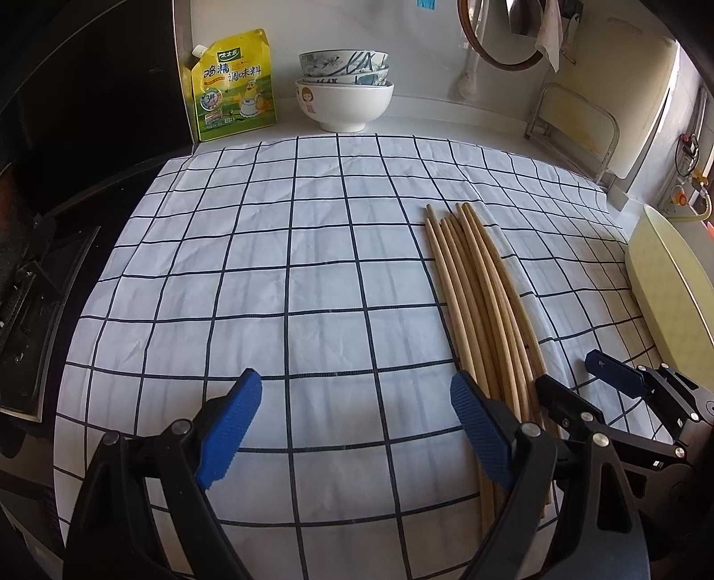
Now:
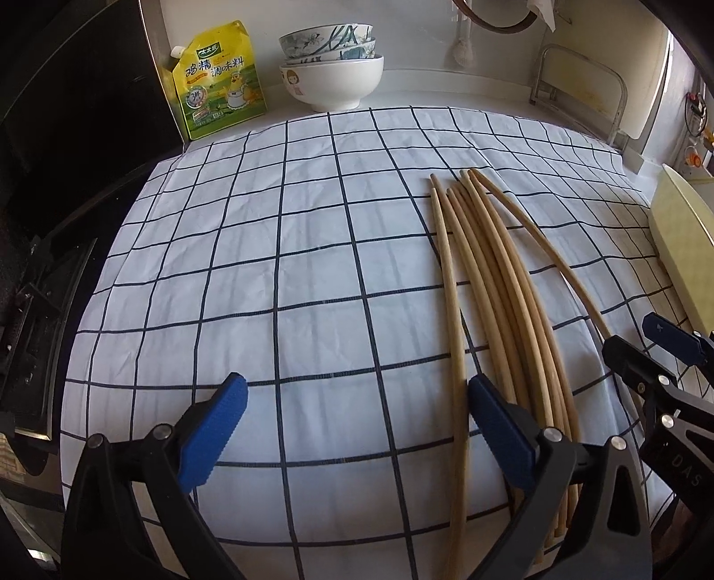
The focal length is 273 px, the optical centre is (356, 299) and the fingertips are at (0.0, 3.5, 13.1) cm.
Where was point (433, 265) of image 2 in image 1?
[425, 287]
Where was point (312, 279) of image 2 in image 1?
[320, 290]
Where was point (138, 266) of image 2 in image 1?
[148, 259]
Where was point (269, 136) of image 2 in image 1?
[280, 150]
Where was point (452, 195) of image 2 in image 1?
[445, 225]
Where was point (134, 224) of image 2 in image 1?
[143, 218]
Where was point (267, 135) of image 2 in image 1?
[278, 148]
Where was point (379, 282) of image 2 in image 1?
[379, 298]
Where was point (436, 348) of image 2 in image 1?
[425, 357]
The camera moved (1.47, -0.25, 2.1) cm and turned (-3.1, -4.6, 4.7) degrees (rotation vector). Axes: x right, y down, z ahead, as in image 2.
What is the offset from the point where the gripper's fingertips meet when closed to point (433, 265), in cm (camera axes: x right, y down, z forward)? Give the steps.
Same point in image 1: (425, 287)
Lens distortion: small
Corrected for the turn = (425, 287) rotated by (3.1, 4.6, -4.7) degrees = (447, 265)
Parallax in x = 447 - 433 = 14 px
Pixels from centre = 447 - 356 = 91 px
Depth = (focal length * move right - pixels from centre * move ahead) / parallax = (273 * 1.47 - 91 * 2.1) / 14 = (401.31 - 191.1) / 14 = 210.21 / 14 = 15.0 cm
Right of the camera ≈ 4.4 cm
Down from the camera ≈ -1.9 cm
From the fingertips = (right, down, depth) - fingertips = (4.4, -1.9, 15.0) - (0.0, 3.5, 13.1) = (4.4, -5.4, 1.9) cm
Would closing now pinch that exact spot? no
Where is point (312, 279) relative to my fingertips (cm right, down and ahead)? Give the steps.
Same point in image 1: (320, 290)
Lens distortion: small
Corrected for the turn = (320, 290) rotated by (3.1, 4.6, -4.7) degrees = (341, 277)
Parallax in x = 341 - 312 = 29 px
Pixels from centre = 341 - 356 = -15 px
Depth = (focal length * move right - pixels from centre * move ahead) / parallax = (273 * 1.47 - (-15) * 2.1) / 29 = (401.31 - (-31.5)) / 29 = 432.81 / 29 = 14.9 cm
Right of the camera = (x - centre x) * depth / focal length = (312 - 356) * 14.9 / 273 = -2.4 cm
Down from the camera = (y - centre y) * depth / focal length = (279 - 299) * 14.9 / 273 = -1.1 cm
From the fingertips = (right, down, depth) - fingertips = (-2.4, -1.1, 14.9) - (0.0, 3.5, 13.1) = (-2.4, -4.6, 1.8) cm
Would closing now pinch that exact spot? no
